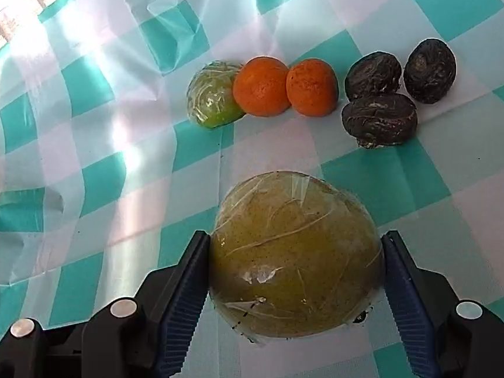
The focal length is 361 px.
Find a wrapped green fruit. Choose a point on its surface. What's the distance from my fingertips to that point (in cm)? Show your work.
Where the fingertips would meet: at (299, 249), depth ≈ 12.9 cm
Wrapped green fruit: at (212, 94), depth ≈ 26.9 cm
Forward = object depth - fingertip depth = 26.9 - 12.9 = 14.0 cm
Right of the fingertips ≈ -6.5 cm
Down from the fingertips ≈ -7.9 cm
Straight-line distance = √(forward² + right² + down²) = √(14.0² + (-6.5)² + (-7.9)²) = 17.3 cm
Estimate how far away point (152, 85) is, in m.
0.321
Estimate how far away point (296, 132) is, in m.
0.240
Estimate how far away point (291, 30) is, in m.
0.289
